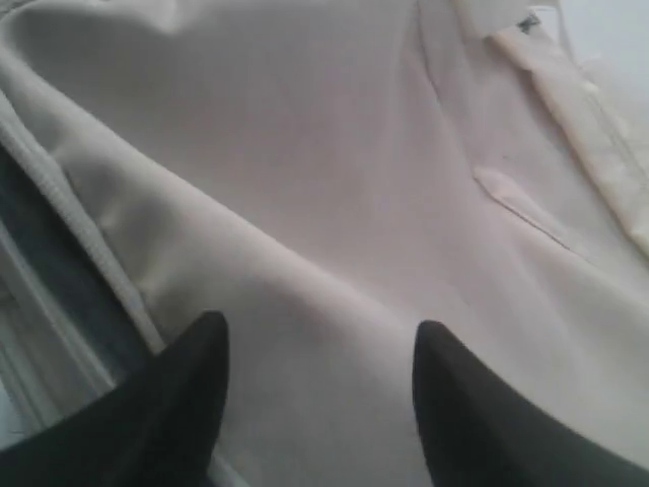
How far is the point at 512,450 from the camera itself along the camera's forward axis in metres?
0.069

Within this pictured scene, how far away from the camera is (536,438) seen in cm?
7.3

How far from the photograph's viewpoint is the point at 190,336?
0.101 metres

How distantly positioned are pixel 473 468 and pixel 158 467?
1.91 inches

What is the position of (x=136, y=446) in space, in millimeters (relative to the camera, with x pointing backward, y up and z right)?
(-66, -29, -24)

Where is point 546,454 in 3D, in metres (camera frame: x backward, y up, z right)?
(-0.069, -0.031, 0.030)

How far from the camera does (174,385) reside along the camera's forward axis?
0.084 metres

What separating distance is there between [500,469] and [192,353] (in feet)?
0.183

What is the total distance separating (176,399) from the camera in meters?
0.081

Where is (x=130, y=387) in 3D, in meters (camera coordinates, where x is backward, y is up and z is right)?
(-0.083, -0.027, -0.032)

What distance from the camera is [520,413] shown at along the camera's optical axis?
0.080 meters

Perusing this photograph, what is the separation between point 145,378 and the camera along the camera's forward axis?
0.085 meters

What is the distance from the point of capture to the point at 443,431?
9.7cm

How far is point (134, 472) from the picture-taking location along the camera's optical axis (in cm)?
6.2
